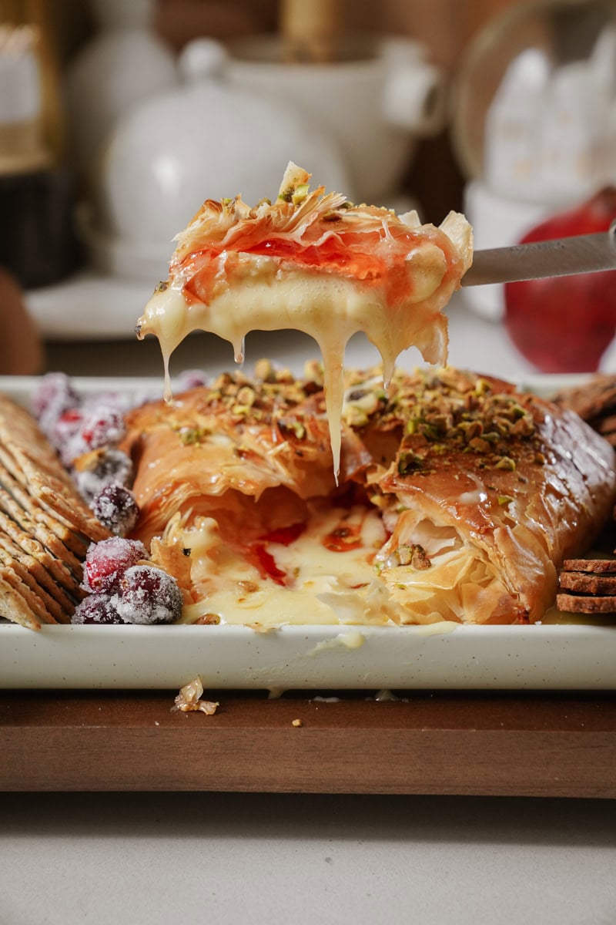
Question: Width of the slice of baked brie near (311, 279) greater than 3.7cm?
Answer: yes

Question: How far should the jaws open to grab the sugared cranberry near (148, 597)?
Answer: about 1.4cm

